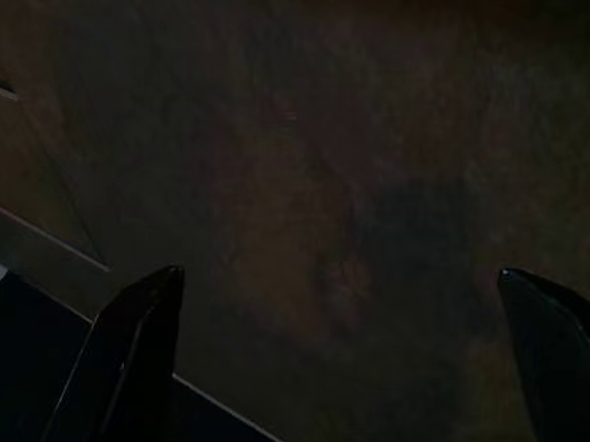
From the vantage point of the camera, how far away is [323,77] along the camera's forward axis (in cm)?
27.2

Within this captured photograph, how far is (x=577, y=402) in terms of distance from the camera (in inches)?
3.25

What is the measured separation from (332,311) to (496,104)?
0.236 metres

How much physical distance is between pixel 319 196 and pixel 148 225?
23.1 centimetres

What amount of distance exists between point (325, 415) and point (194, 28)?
0.433 metres

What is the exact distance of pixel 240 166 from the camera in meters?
0.365

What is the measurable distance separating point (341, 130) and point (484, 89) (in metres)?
0.083

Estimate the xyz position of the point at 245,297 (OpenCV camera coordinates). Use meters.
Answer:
(-0.044, 0.067, 0.495)

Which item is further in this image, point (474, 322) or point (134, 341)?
point (474, 322)

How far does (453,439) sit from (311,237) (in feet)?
0.729

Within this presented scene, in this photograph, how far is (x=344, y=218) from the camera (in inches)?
13.40

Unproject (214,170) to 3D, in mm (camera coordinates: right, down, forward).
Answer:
(-56, -36, 385)

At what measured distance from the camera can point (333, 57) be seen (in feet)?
0.852

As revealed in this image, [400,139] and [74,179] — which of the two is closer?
[400,139]

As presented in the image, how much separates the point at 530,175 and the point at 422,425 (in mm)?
296

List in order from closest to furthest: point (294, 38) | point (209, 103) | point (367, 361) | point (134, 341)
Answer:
point (134, 341), point (294, 38), point (209, 103), point (367, 361)

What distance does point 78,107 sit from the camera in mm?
437

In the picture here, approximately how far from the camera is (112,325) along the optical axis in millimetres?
81

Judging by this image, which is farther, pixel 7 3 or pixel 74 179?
pixel 74 179

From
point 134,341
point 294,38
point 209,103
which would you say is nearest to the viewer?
point 134,341

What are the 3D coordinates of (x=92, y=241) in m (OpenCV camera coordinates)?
(-0.234, 0.023, 0.632)

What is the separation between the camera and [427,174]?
278 millimetres

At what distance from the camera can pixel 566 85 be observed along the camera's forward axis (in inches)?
8.18
